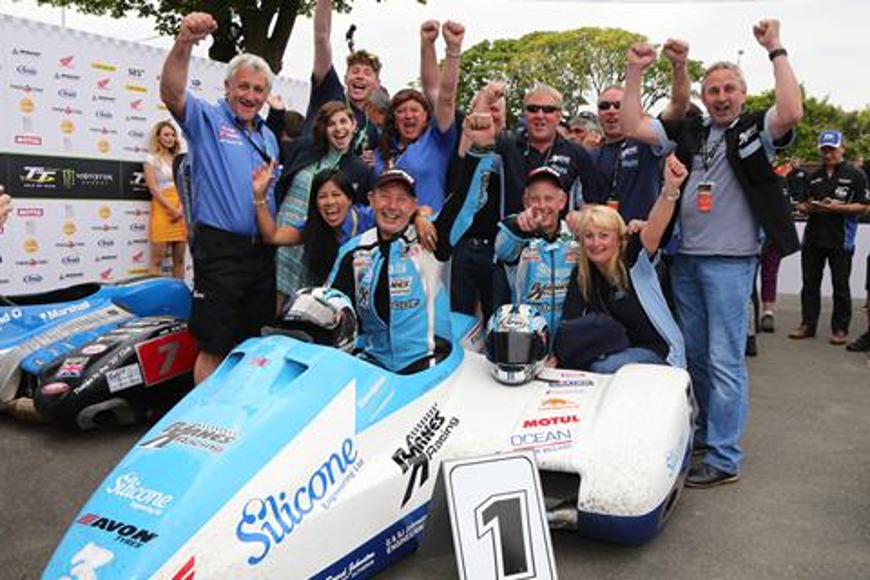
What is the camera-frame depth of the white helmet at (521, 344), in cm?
327.7
